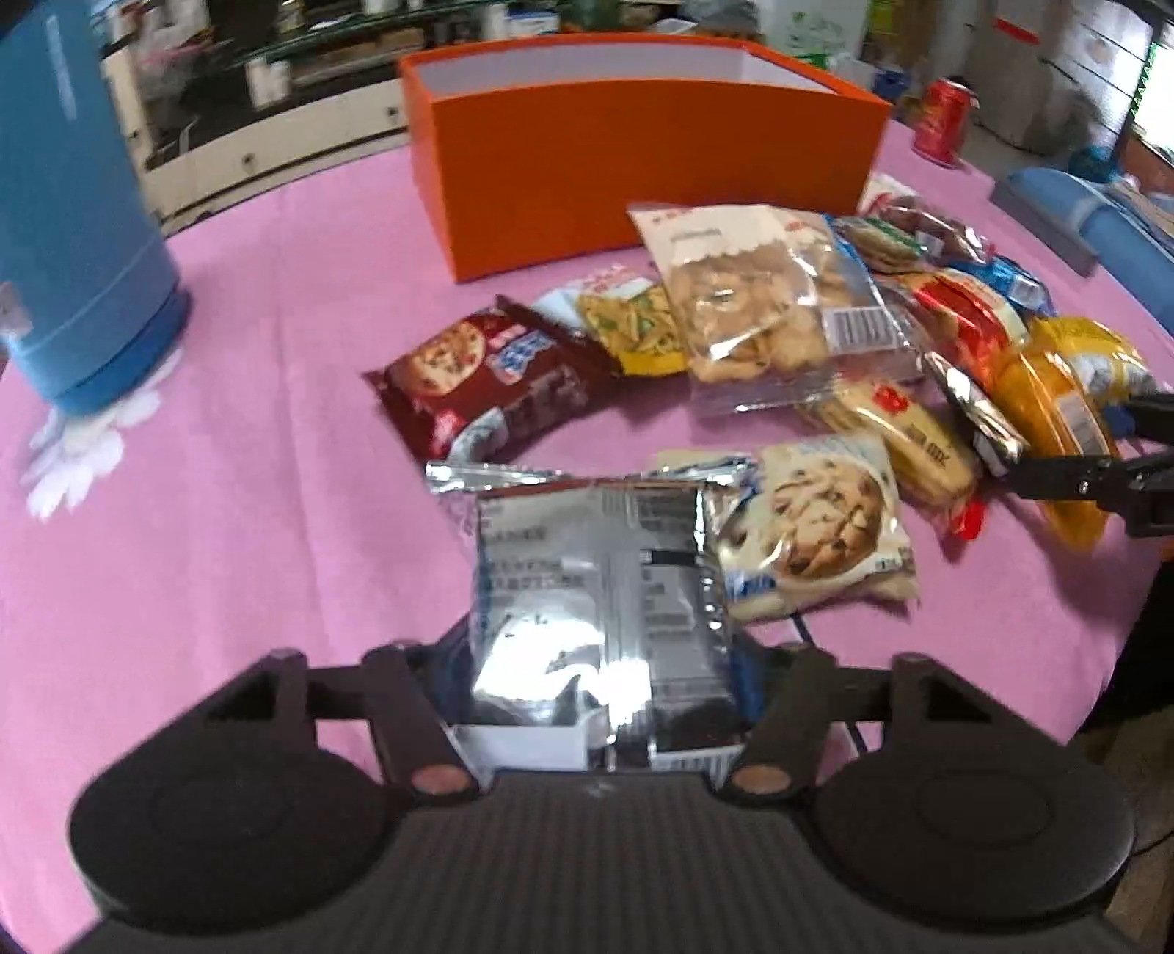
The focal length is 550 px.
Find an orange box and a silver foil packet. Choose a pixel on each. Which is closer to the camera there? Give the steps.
Orange box: at (540, 137), depth ≈ 20.7 cm
Silver foil packet: at (596, 594), depth ≈ 11.1 cm
Compare the depths: 11.1 < 20.7
Closer to the camera: silver foil packet
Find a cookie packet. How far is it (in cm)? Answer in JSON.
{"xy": [776, 306], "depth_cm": 19.3}
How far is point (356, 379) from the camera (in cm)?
22.4
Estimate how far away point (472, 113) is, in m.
0.19
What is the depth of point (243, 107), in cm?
95.9
